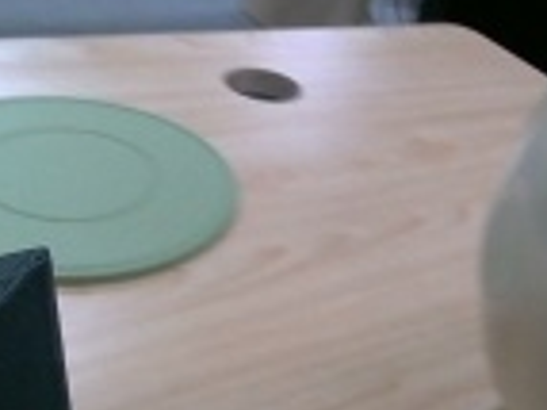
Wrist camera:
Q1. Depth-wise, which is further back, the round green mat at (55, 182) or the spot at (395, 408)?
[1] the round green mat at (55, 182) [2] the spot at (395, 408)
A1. 1

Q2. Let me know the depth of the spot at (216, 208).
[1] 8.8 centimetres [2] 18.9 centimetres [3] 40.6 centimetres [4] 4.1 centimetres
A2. 3

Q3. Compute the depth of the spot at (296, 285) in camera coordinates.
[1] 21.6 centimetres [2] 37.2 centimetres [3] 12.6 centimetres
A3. 2

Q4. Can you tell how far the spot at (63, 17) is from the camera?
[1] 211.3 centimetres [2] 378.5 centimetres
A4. 1

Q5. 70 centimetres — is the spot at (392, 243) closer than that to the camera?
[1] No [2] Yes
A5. 2

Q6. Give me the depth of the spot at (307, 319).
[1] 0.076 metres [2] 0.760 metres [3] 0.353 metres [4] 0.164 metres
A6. 3

